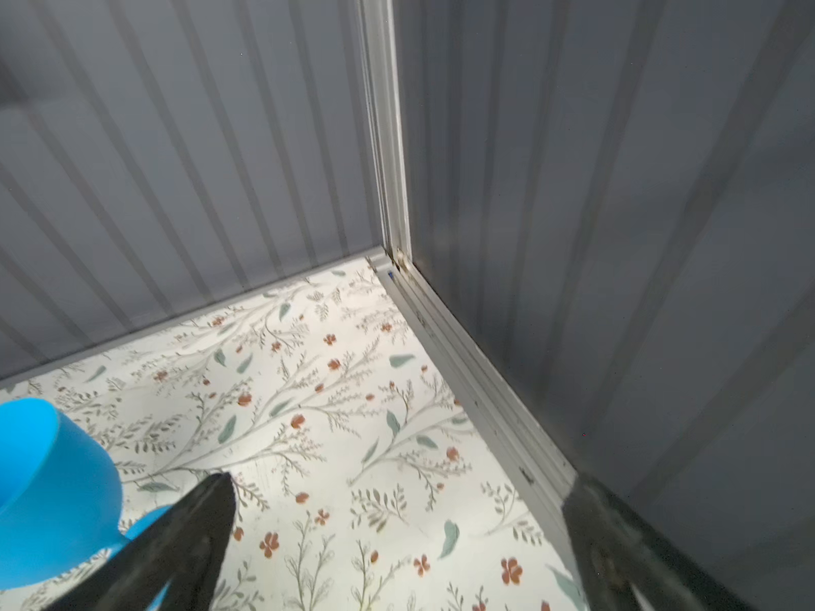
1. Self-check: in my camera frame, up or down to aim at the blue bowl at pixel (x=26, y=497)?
It's down.
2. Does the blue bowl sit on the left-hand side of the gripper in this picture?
yes
